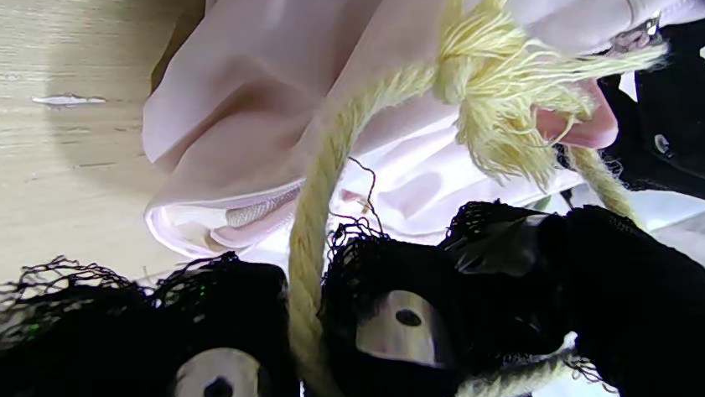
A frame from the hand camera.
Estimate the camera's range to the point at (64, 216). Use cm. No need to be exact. Roughly 28 cm.
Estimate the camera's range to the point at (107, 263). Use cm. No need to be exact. Roughly 41 cm.
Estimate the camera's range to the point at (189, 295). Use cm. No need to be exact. Roughly 7 cm.
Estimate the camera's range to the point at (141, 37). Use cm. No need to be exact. Roughly 17 cm.
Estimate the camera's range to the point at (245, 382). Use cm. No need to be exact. Roughly 6 cm.
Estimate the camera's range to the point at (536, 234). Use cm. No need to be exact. Roughly 9 cm.
